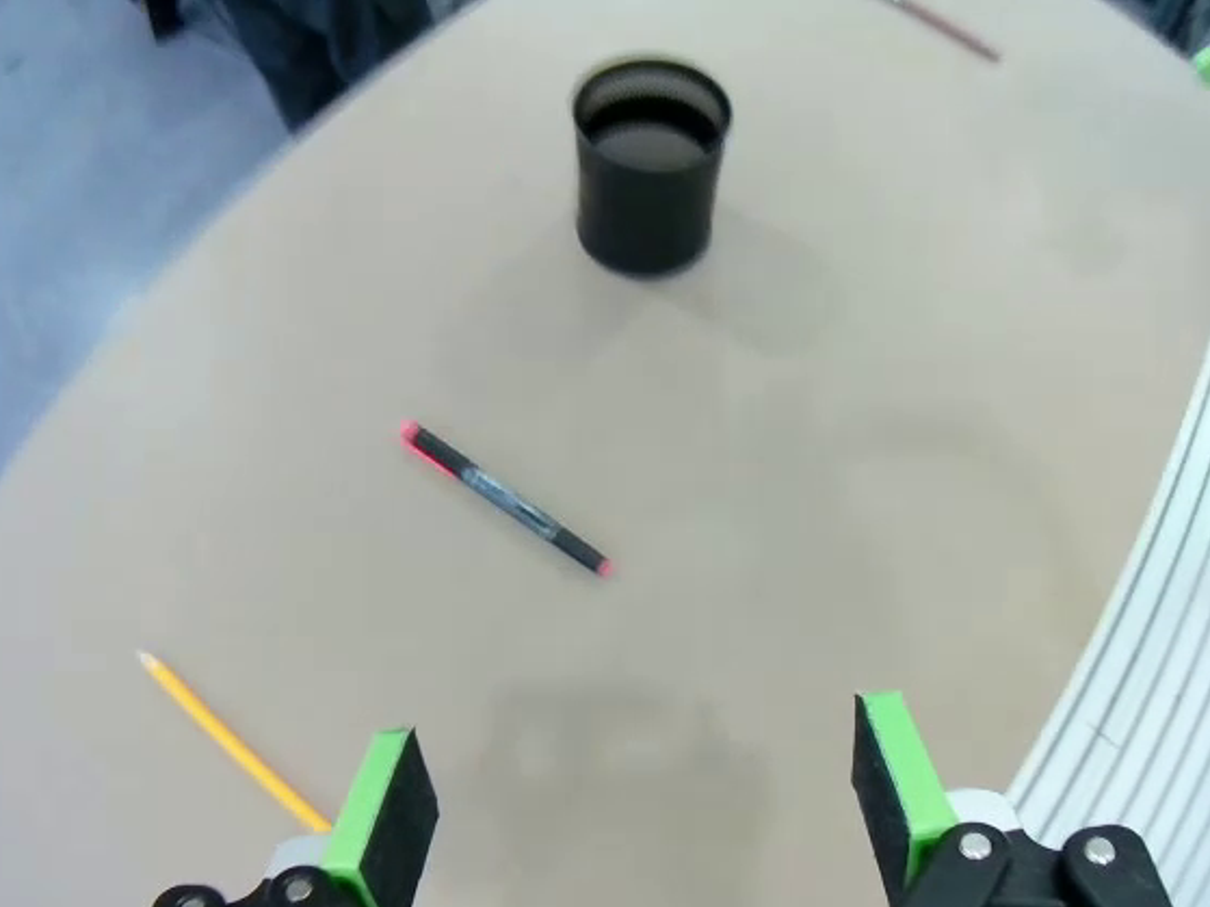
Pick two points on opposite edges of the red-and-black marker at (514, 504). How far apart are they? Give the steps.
Physical size ≈ 13.7 cm
Opposite edges: (400, 427), (608, 568)
Size in the image = √((608 - 400)² + (568 - 427)²) = 251 px
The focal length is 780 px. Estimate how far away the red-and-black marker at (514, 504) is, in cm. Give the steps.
Depth = focal length · physical size / size in the image = 780 · 13.7 / 251 = 42.6 cm
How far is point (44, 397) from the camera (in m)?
1.45
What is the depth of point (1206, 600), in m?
0.54
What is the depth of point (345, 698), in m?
0.39
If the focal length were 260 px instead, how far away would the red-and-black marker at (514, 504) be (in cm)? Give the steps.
Depth = focal length · physical size / size in the image = 260 · 13.7 / 251 = 14.2 cm
